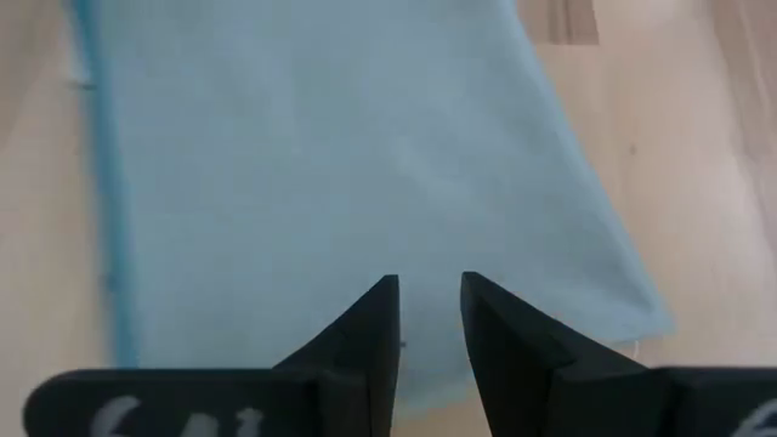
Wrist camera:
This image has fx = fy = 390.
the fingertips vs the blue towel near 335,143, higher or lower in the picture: lower
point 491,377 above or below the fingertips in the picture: below
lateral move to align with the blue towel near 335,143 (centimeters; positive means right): -3.2
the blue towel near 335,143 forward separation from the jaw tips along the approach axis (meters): 0.054
